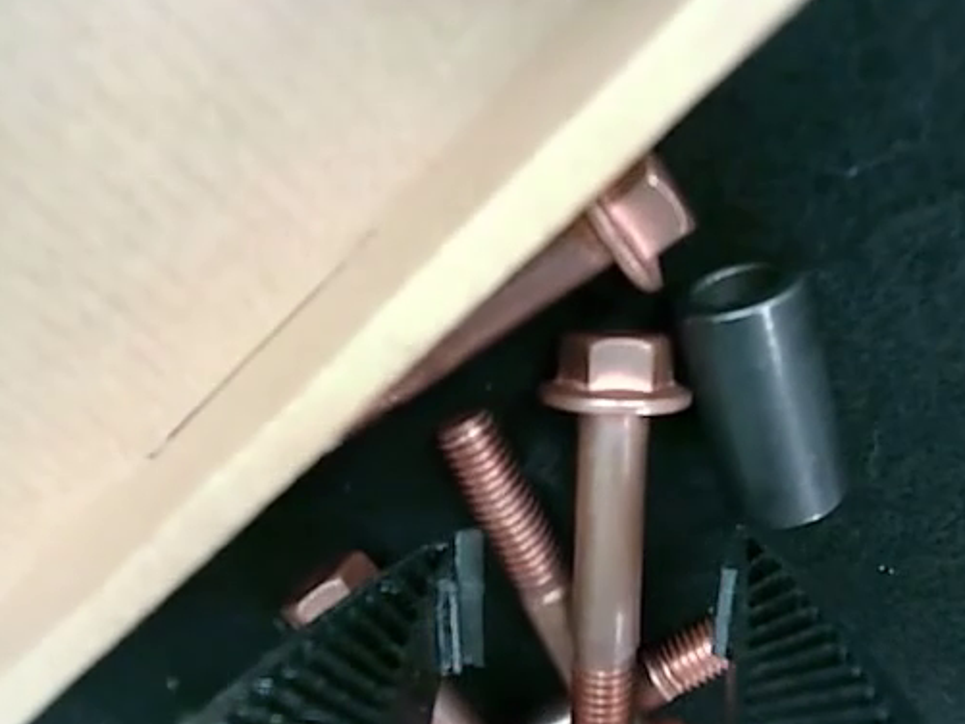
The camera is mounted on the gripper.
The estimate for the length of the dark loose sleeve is 3.9 cm.
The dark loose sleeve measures 1.8 cm across.
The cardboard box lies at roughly 11.6 cm from the camera.
